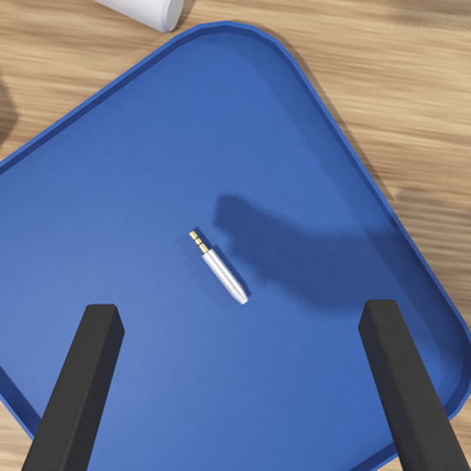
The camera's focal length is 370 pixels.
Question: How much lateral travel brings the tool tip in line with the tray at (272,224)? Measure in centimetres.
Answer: My estimate is 1.9cm right.

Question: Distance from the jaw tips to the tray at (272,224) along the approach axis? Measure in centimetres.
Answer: 8.2cm along the approach axis.

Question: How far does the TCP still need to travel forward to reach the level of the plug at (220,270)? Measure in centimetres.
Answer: Around 6.3cm forward.

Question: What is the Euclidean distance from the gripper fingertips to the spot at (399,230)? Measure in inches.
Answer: 4.6in.

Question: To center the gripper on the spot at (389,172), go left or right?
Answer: The answer is right.

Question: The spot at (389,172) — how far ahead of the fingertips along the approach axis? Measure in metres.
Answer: Close to 0.101m.

